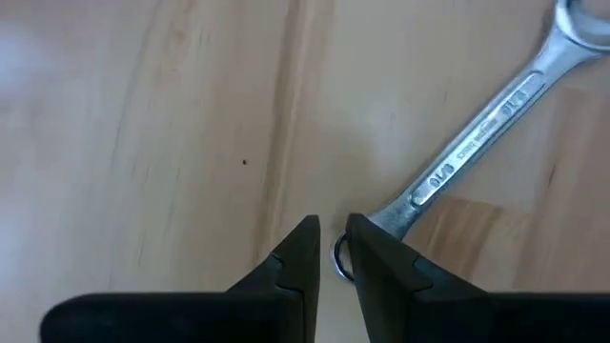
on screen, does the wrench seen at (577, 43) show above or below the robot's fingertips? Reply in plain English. In the photo, the wrench seen at (577, 43) is above the robot's fingertips.
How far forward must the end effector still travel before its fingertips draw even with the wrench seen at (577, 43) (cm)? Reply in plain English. For the fingertips to be even with the wrench seen at (577, 43), the arm must advance 2 centimetres.
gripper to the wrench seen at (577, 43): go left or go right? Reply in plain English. With respect to the fingers, the wrench seen at (577, 43) is located on the right.
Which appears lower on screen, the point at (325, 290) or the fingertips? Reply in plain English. In the photo, the point at (325, 290) appears lower than the fingertips.
